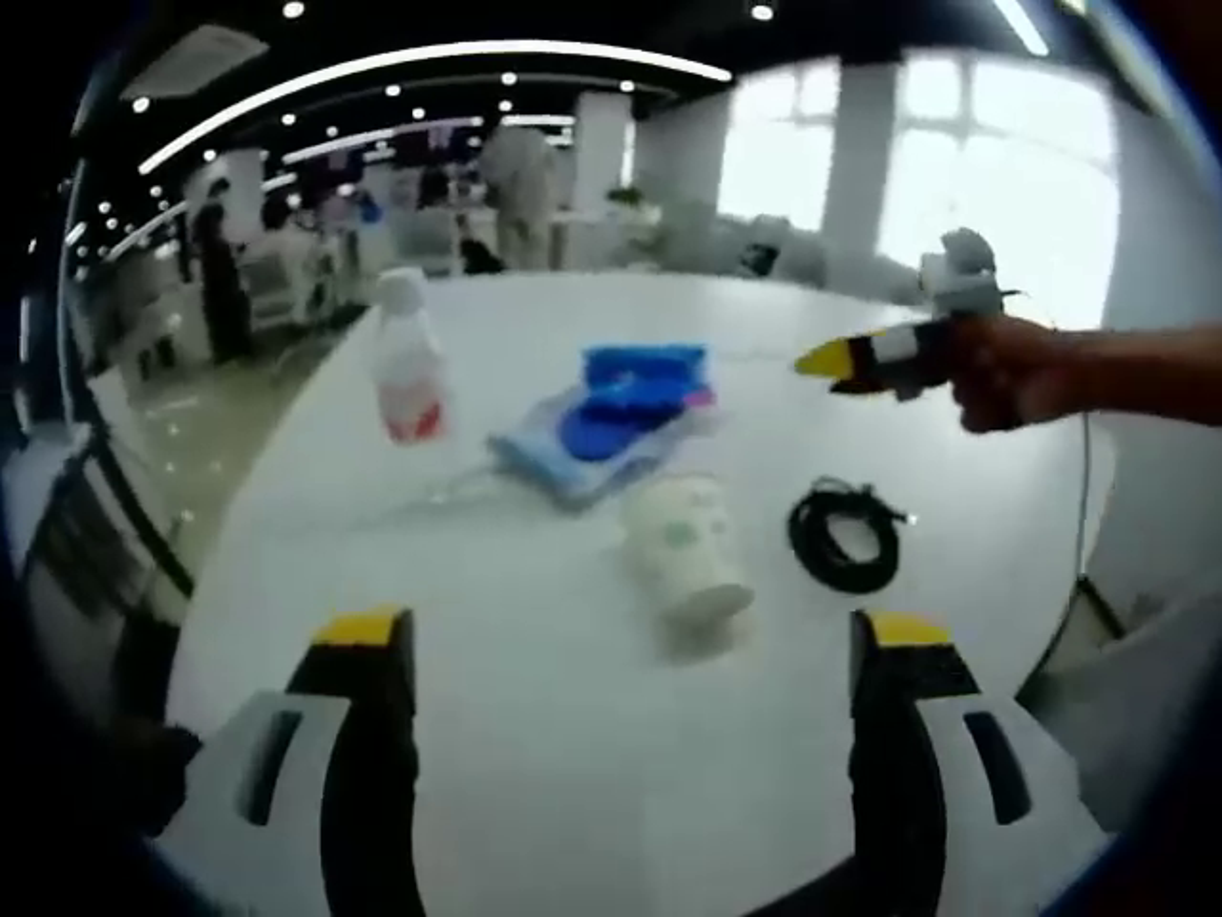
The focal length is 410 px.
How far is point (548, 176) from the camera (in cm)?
215.4
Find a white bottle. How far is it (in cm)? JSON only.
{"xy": [409, 367], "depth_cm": 22.9}
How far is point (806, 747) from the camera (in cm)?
16.2
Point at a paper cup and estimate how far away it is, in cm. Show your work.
Position in the image: (676, 520)
Edge pixels: (641, 565), (732, 538)
Size in pixels = sqrt((732 - 641)**2 + (565 - 538)**2) = 95 px
Real size ~ 5.5 cm
Depth = focal length * real size / size in pixels = 410 * 5.5 / 95 = 23.7 cm
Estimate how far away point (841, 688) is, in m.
0.19
